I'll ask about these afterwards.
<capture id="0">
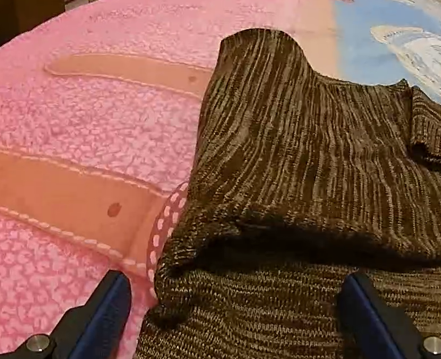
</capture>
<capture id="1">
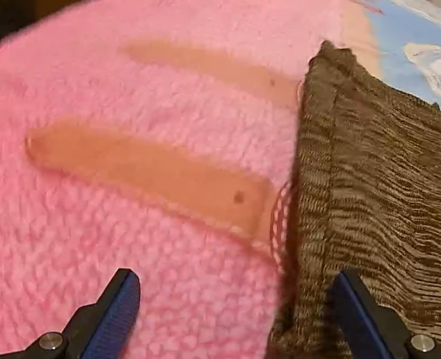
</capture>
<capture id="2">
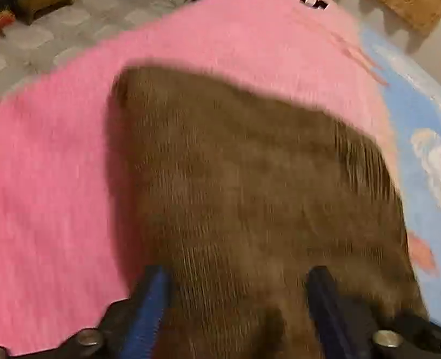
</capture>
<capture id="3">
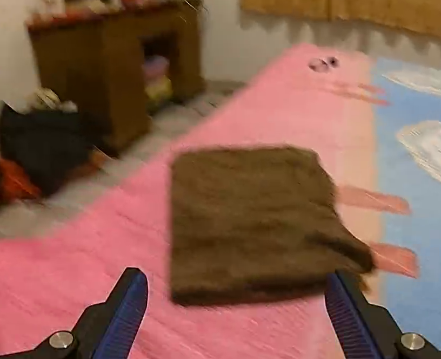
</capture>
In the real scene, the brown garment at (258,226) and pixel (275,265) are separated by 2.0 inches, point to point.
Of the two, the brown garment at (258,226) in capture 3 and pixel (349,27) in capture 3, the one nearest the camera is the brown garment at (258,226) in capture 3.
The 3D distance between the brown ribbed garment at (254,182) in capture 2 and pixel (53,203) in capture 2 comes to 4.2 inches.
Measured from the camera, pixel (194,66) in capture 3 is 92.4 inches away.
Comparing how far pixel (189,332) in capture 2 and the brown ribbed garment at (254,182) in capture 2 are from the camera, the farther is the brown ribbed garment at (254,182) in capture 2.
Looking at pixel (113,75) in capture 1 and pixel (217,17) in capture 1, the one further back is pixel (217,17) in capture 1.
